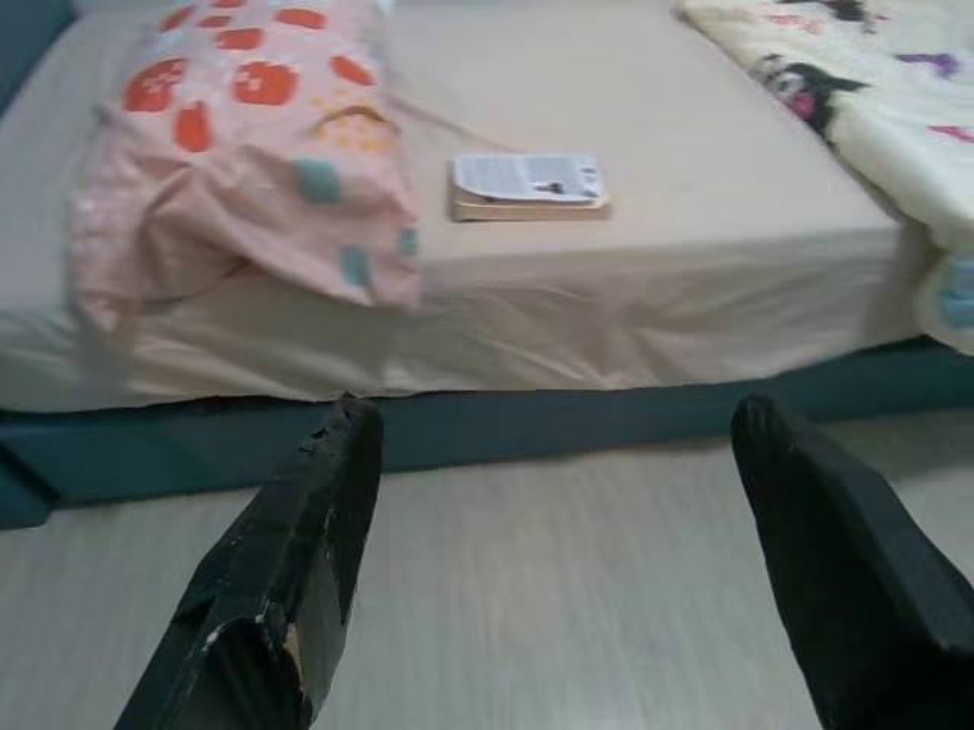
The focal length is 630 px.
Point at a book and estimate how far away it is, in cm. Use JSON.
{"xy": [492, 186], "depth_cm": 78.4}
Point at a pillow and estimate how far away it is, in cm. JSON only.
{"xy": [245, 151], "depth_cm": 61.4}
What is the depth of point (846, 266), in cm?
80.9
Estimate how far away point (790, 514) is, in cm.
8.7
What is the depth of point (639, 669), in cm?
81.8
